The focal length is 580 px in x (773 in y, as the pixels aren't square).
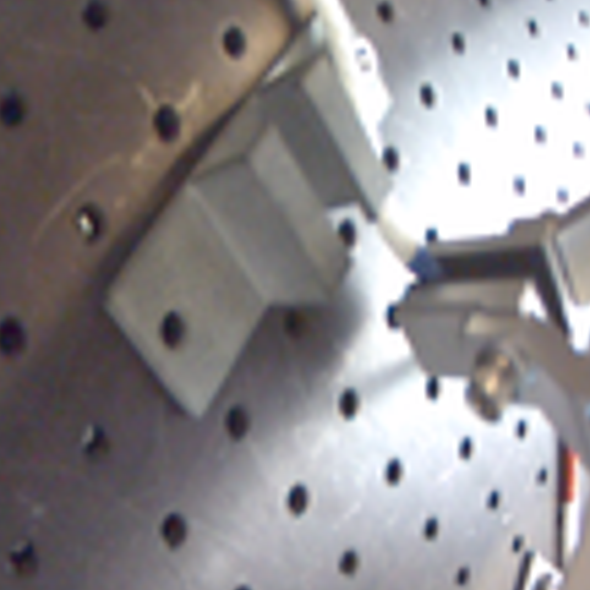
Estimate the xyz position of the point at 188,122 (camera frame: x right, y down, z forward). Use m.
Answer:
(-0.024, -0.029, 0.126)

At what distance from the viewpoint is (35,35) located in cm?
10.5

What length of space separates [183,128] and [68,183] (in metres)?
0.028

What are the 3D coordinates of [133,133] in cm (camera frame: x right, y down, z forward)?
(-3.5, -2.6, 11.9)

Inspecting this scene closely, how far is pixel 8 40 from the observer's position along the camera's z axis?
0.102m

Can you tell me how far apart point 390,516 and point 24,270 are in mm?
113

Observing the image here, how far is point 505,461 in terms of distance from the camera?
0.198 m

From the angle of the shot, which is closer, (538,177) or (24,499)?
(24,499)

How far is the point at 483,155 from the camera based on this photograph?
188 millimetres

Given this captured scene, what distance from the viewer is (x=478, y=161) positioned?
0.186 metres

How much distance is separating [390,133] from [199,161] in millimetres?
61

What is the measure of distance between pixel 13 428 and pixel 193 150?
2.36 inches

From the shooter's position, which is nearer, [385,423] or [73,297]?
[73,297]

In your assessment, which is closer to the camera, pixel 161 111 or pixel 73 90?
pixel 73 90

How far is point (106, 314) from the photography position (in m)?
0.116

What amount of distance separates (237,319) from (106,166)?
1.53 inches

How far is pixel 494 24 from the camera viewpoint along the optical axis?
19.4 centimetres

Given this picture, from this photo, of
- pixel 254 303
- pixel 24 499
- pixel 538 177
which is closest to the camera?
pixel 24 499

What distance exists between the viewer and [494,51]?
0.193 meters

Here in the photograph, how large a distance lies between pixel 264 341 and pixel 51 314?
0.168ft

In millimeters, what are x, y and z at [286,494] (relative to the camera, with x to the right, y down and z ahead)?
(-2, 40, 150)

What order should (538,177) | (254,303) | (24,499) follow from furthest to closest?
(538,177) → (254,303) → (24,499)

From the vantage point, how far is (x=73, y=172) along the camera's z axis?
111 millimetres
